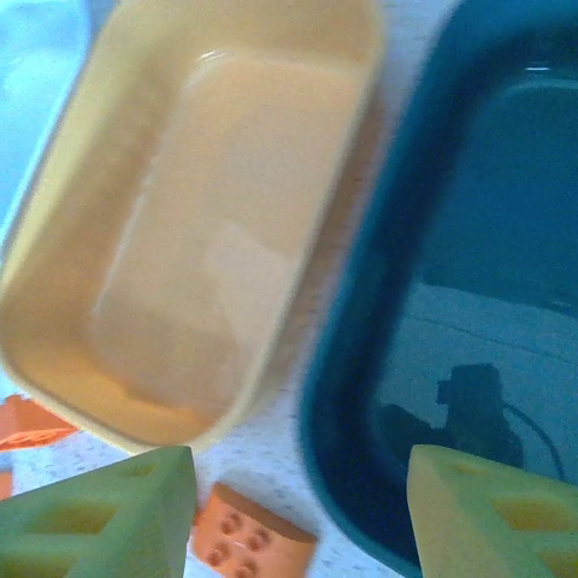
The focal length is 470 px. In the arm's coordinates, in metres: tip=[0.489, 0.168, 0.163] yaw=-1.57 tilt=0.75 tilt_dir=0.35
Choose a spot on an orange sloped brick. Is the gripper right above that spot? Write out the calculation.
Orange sloped brick: at (19, 424)
Where the gripper would land: (392, 432)
Error right in the picture ≈ -0.192 m
Error up in the picture ≈ 0.004 m
Picture right, in the arm's axes = (cos(yaw), sin(yaw)) = (cos(-1.57), sin(-1.57)) = (0.001, -1.000)
Picture up, in the arm's axes = (-sin(yaw), cos(yaw)) = (1.000, 0.001)
Move = error right × picture right + error up × picture up = -0.192 × (0.001, -1.000) + 0.004 × (1.000, 0.001) = (0.004, 0.192) m
New position = tip + move = (0.489, 0.168) + (0.004, 0.192) = (0.493, 0.360) m
Length of the move = √(0.004² + 0.192²) = 0.192 m
Lined up (within 0.02 m)? 0.192 ≥ 0.02, so no
